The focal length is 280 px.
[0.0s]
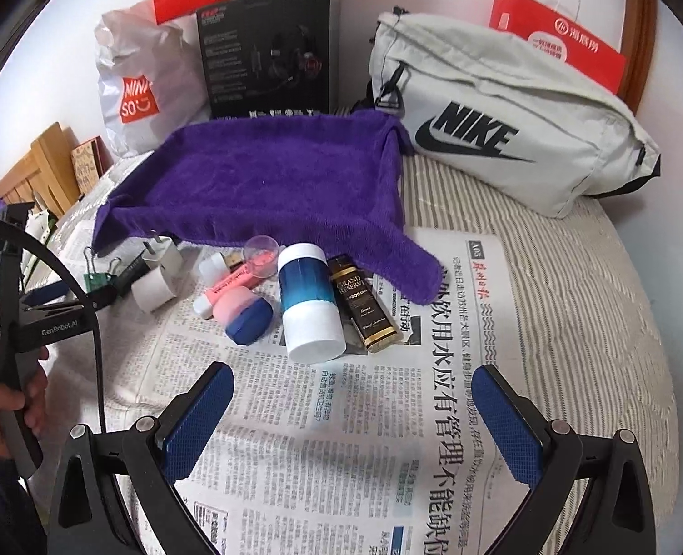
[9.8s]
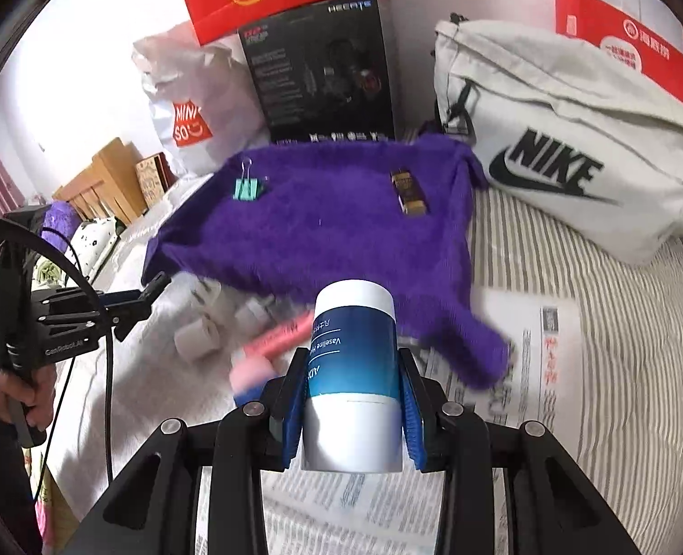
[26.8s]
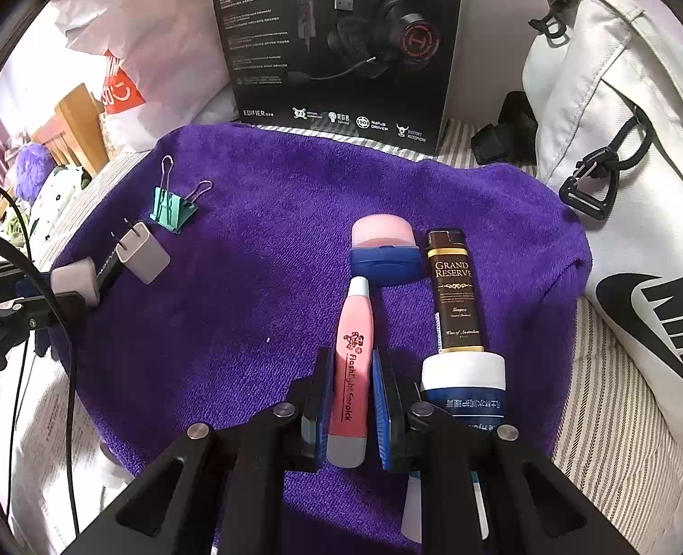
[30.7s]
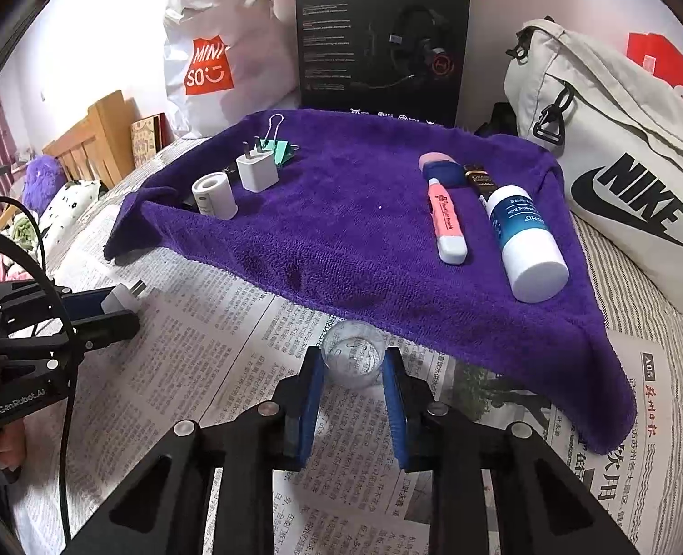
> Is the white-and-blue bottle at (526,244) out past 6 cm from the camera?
yes
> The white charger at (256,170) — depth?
20.7 cm
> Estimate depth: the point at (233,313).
14.7 cm
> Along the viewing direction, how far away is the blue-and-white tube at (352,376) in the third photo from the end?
8.9 cm
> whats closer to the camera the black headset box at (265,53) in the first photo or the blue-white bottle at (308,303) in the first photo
the blue-white bottle
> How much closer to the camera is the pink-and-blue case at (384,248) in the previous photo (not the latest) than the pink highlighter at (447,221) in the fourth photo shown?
3.0 cm
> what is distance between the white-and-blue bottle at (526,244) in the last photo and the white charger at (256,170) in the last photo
19.8 cm
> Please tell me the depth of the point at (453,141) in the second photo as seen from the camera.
26.4 cm
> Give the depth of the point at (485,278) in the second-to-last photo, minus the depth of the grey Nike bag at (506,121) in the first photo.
-8.4 cm
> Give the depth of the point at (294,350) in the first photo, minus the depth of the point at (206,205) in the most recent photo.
-2.5 cm
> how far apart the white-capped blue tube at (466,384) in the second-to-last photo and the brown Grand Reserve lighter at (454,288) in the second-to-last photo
5.8 cm
